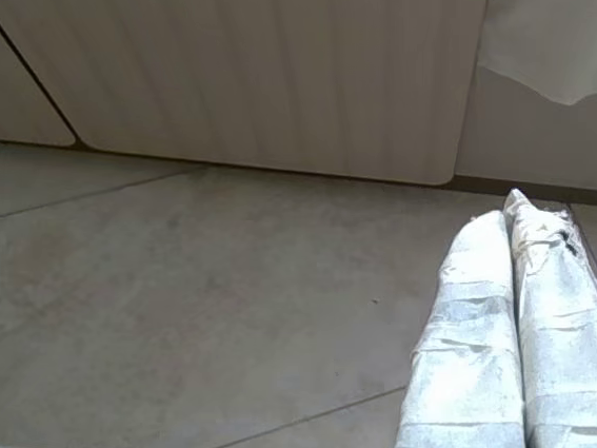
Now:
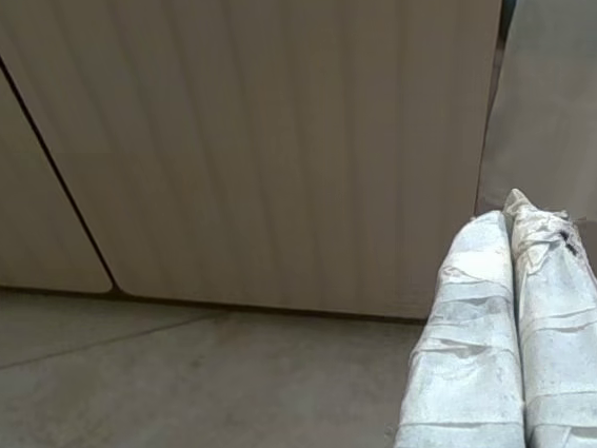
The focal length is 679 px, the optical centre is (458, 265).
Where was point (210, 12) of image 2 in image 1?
out of view
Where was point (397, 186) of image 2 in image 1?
[385, 47]
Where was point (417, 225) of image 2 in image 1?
[407, 89]
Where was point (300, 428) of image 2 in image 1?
[284, 294]
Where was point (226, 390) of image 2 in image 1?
[207, 252]
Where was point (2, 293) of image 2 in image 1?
out of view
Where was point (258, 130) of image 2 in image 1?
out of view
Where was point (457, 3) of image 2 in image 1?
out of view
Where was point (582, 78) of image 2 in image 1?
out of view
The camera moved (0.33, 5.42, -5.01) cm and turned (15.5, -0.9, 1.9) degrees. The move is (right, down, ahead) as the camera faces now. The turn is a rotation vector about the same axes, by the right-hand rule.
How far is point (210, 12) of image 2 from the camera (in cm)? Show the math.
In image 1: out of view, so can't triangulate
Depth by eye ~ 52.2 cm
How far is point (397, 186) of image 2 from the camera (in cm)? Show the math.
In image 1: (385, 47)
Lens distortion: small
With the camera's turn undone = (385, 47) rotated by (-15.5, 0.9, -1.9) degrees = (395, 240)
Parallax in y = 240 - 186 = 54 px
Pixels from centre = 240 - 265 = -25 px
Depth = (focal length * move down - pixels from centre * move ahead) / parallax = (679 * 5.42 - (-25) * (-5.01)) / 54 = (3680.18 - 125.25) / 54 = 3554.93 / 54 = 65.8 cm
